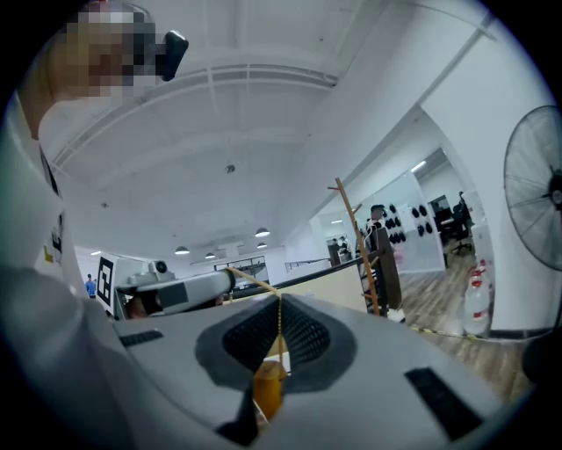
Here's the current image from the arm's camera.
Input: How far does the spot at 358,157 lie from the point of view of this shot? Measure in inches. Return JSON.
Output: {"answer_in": 61.0}
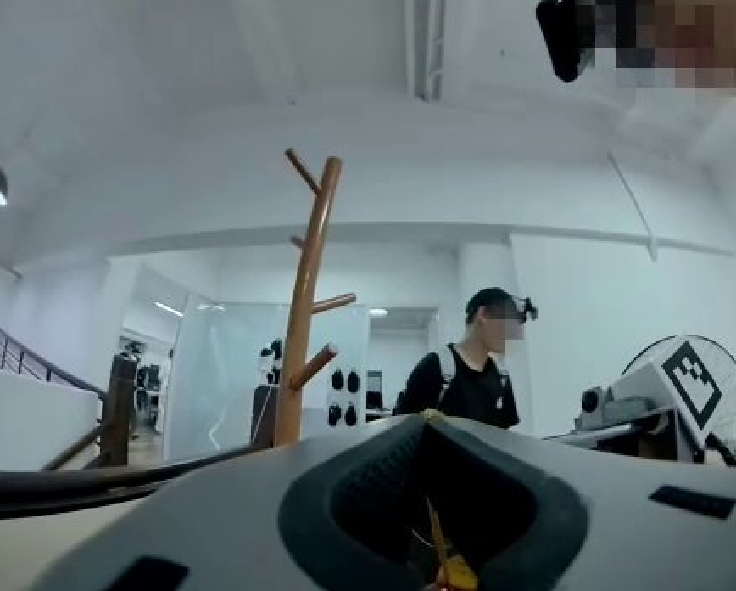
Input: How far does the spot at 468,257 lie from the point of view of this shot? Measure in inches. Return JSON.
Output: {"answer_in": 103.9}
